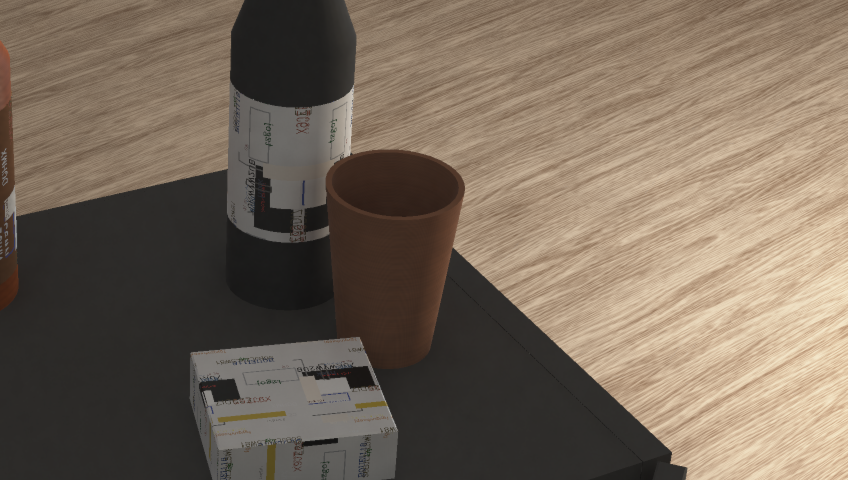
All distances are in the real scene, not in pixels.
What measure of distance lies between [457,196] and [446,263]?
0.117 ft

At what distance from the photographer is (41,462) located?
94.1cm

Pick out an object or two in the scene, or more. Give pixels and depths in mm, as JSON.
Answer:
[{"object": "cup", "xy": [390, 250], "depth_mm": 975}]

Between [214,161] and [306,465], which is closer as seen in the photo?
[306,465]

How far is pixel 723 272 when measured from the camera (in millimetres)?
2051

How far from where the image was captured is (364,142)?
87.48 inches

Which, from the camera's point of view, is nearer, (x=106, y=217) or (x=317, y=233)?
(x=317, y=233)

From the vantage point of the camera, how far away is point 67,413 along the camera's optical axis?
0.973 m

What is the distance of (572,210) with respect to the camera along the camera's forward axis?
2132mm

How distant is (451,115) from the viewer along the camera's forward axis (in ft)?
7.500

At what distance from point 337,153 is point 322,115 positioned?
2.7 cm

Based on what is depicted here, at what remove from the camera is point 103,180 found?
6.951 feet

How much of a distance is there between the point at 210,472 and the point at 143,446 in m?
0.036

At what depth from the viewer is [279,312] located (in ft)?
3.462

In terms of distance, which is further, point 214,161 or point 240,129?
point 214,161

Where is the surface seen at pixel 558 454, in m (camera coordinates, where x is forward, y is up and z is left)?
(0.972, -0.099, -0.062)

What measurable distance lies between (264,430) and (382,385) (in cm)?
9.7

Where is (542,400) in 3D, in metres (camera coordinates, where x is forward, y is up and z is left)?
(1.007, -0.076, -0.056)
